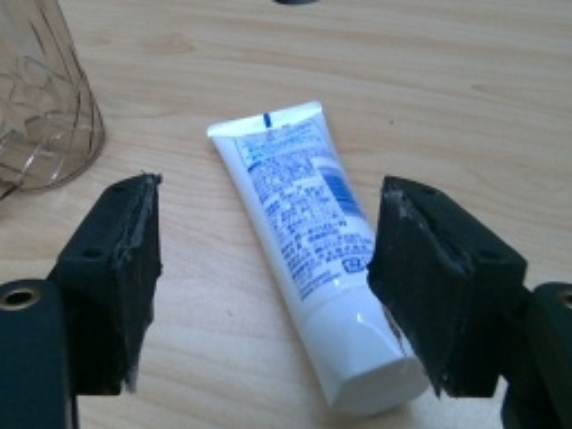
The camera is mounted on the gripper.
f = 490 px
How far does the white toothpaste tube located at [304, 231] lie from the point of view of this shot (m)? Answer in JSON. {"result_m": 0.179}
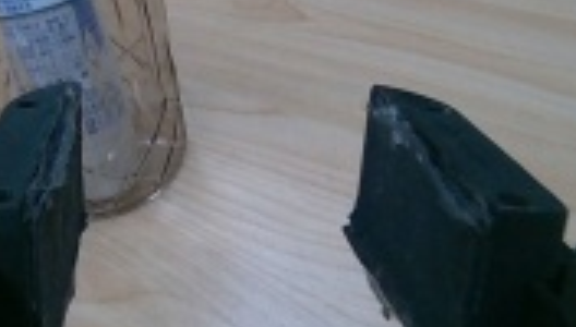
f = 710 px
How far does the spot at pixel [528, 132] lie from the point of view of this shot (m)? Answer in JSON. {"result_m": 0.287}
